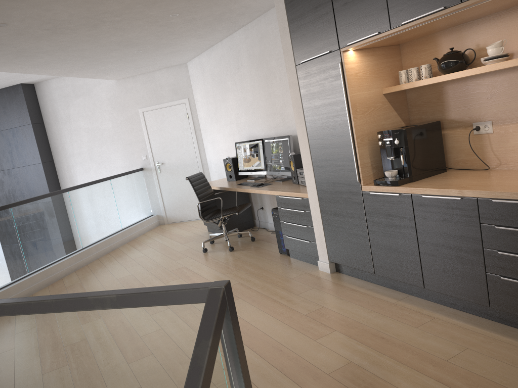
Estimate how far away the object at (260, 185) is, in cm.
537.2
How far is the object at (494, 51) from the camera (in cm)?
275.7
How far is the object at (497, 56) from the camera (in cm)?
276.2
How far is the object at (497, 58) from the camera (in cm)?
276.2
